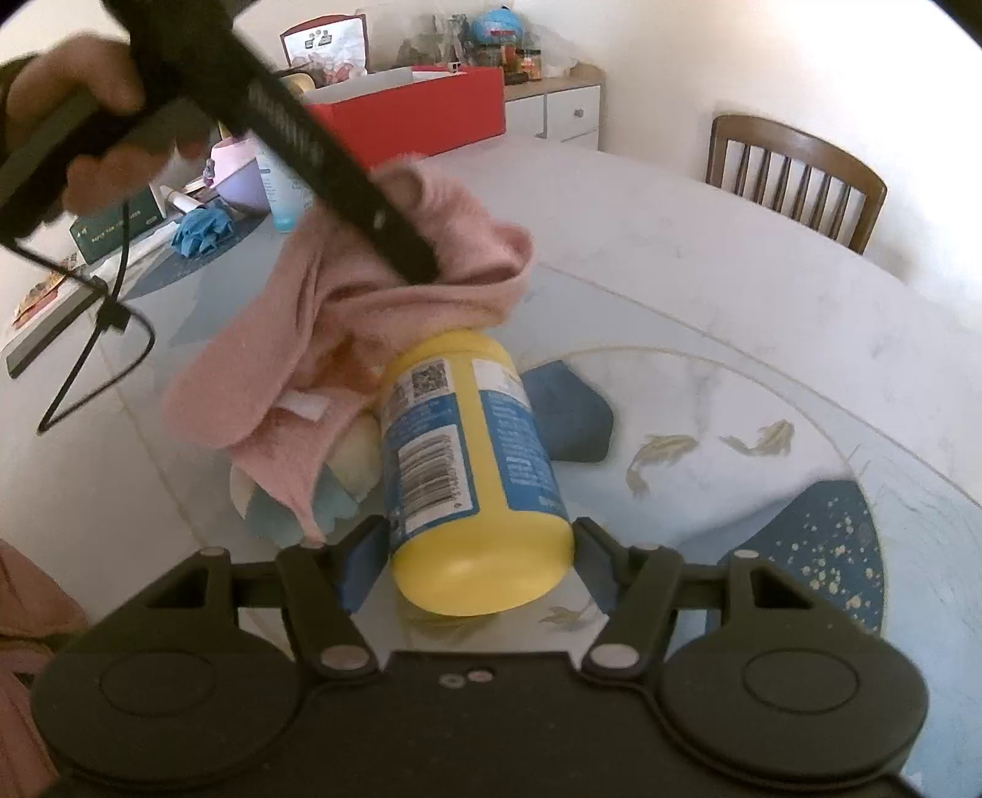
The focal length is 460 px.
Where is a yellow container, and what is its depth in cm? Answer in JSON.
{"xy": [473, 467], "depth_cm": 12.9}
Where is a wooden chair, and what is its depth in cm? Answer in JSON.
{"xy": [806, 145], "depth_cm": 69.9}
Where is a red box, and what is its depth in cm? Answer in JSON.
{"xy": [418, 111], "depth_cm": 46.5}
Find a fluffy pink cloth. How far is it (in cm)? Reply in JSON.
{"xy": [369, 320], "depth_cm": 17.3}
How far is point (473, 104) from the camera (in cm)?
51.6
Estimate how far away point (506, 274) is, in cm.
17.4
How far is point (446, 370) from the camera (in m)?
0.156
